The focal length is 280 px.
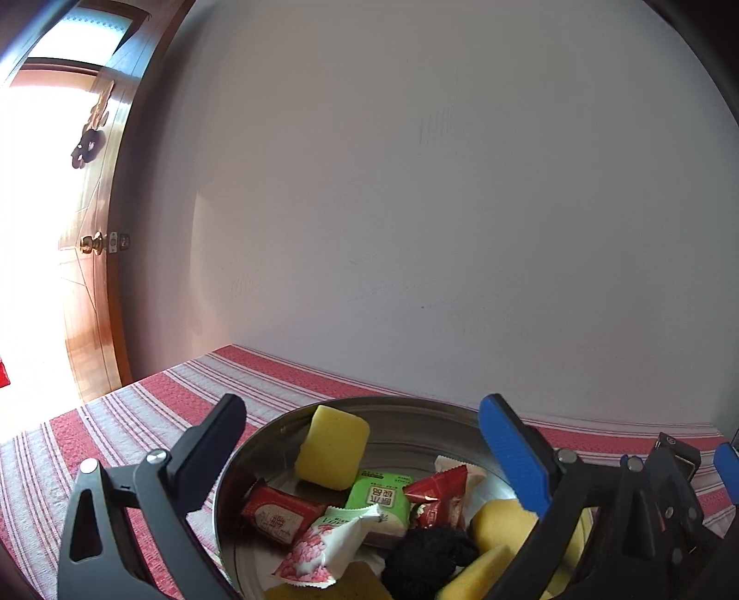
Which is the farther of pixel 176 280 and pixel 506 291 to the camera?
pixel 176 280

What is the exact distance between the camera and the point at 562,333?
340 millimetres

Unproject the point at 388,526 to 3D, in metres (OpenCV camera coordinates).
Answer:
(0.018, 0.143, 0.152)

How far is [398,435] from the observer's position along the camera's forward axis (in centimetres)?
26.3

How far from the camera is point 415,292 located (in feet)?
1.320

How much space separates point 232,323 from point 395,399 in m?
0.396

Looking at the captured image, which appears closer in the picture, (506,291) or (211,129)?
(506,291)

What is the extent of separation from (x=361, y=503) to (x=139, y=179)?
949mm

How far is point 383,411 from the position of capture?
263 mm

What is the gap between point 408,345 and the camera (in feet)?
1.380

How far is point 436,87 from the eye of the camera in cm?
32.2

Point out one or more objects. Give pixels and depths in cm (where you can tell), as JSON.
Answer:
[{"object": "round stainless-steel tin", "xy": [415, 409], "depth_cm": 26.2}, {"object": "black fuzzy ball", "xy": [427, 556]}, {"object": "green snack packet", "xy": [380, 500]}, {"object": "pink-and-white sachet", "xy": [318, 549], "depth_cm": 11.5}]

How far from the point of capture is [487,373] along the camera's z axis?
1.275 feet

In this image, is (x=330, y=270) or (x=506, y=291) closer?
(x=506, y=291)

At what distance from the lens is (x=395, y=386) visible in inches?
17.32

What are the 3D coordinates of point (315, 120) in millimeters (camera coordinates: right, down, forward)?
(-80, -333, 394)

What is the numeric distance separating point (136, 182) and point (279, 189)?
1.965 feet

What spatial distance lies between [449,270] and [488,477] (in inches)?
10.70
